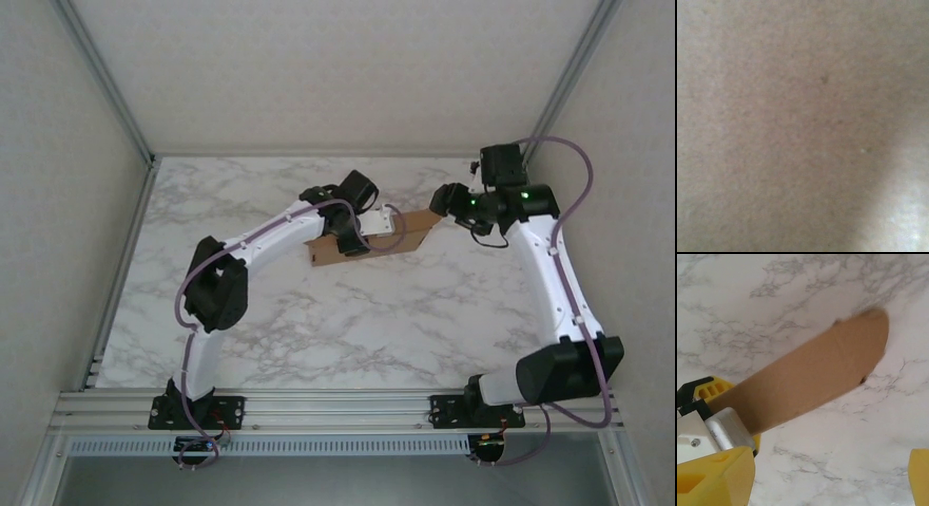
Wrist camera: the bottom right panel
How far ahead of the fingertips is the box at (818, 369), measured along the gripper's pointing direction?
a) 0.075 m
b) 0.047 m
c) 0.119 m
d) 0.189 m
c
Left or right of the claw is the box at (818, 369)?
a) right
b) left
b
